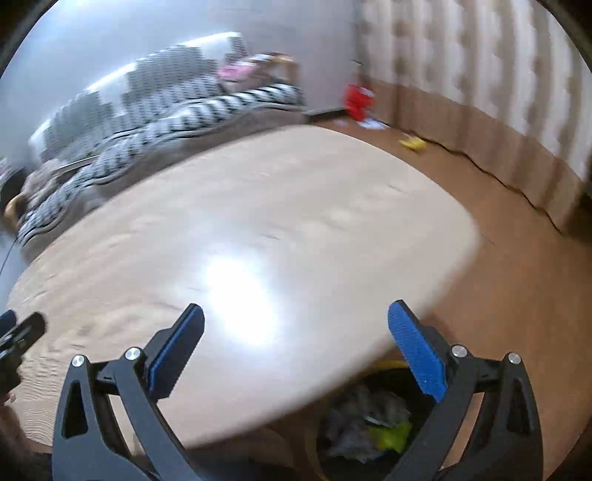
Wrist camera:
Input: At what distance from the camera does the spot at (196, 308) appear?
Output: I'd say 10.2 cm.
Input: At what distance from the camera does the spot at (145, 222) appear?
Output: 32.2 cm, roughly.
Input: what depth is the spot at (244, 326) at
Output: Its depth is about 19.1 cm.
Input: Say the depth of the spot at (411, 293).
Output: It's roughly 19.4 cm from the lens.
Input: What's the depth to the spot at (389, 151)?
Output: Roughly 137.9 cm from the viewpoint.
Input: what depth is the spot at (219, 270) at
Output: I'd estimate 23.7 cm.
